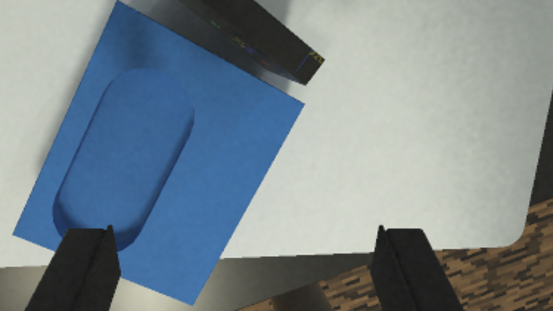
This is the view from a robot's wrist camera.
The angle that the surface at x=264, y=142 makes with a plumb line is 90 degrees.
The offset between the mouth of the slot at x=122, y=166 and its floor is 0.012 m.
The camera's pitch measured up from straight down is 17 degrees.
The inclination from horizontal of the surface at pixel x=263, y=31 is 0 degrees.
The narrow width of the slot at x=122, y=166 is 0.042 m.
